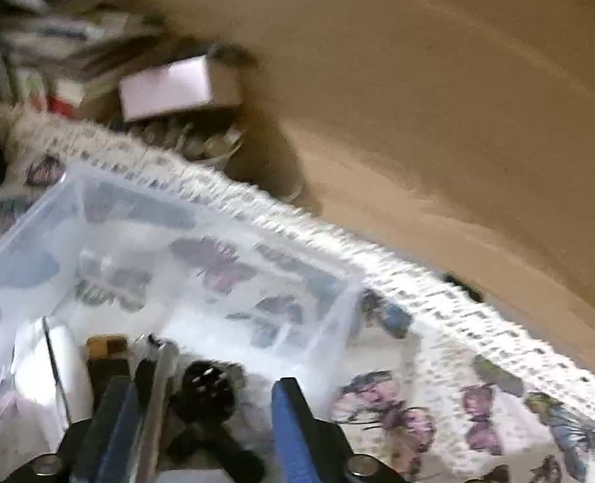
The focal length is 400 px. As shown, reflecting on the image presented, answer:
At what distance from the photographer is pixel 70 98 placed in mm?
247

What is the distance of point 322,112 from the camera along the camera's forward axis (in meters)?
0.319

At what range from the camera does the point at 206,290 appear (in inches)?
9.44

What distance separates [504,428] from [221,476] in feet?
0.685

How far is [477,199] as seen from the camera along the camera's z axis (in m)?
0.315

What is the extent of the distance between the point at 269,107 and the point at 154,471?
28.4 cm

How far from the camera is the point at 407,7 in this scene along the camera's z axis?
24.9cm

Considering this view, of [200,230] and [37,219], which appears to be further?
[200,230]

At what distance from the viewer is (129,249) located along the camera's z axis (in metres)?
0.222

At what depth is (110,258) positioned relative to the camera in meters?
0.230

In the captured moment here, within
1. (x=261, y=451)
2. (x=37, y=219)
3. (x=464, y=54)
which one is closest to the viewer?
(x=37, y=219)

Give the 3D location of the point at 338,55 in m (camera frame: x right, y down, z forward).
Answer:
(0.038, -0.142, 0.288)

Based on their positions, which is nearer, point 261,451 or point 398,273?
point 261,451

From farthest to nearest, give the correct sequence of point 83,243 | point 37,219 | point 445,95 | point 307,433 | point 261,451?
point 445,95
point 83,243
point 261,451
point 37,219
point 307,433

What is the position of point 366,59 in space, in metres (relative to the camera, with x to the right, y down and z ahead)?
(0.058, -0.137, 0.283)

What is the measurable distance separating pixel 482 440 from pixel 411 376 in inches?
2.77

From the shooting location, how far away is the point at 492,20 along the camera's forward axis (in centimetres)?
23.2

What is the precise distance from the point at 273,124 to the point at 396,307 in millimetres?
179

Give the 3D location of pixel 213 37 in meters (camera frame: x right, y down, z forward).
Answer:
(-0.060, -0.173, 0.303)

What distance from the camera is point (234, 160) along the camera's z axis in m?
0.314

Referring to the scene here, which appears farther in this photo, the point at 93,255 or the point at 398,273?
the point at 398,273

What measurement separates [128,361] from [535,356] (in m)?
0.294

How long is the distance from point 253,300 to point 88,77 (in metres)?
0.194
